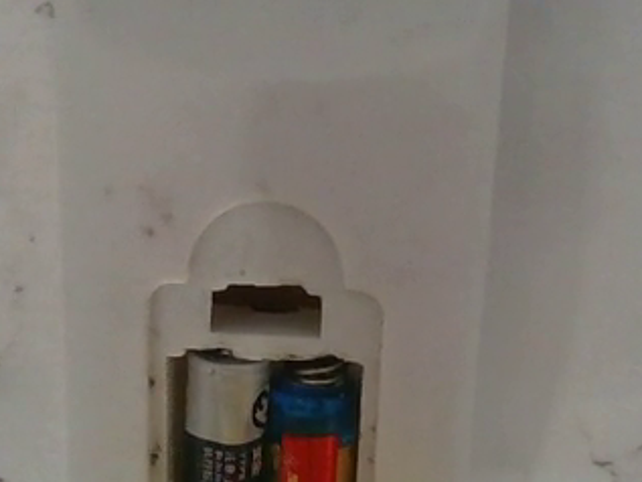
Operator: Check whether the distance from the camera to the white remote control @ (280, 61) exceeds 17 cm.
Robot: no
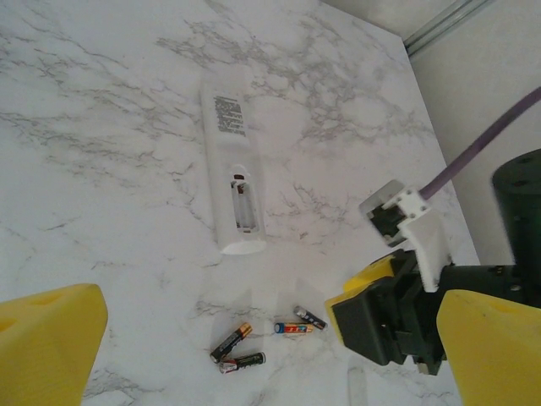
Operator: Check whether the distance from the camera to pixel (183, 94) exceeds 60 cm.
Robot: no
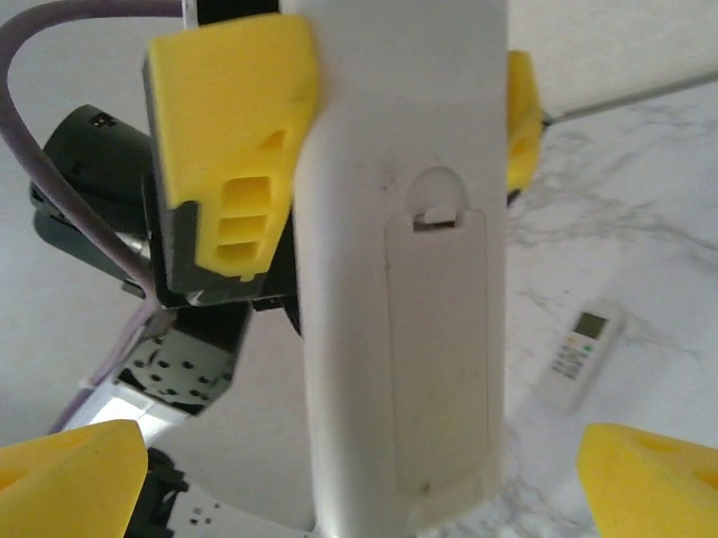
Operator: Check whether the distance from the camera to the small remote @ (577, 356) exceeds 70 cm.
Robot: no
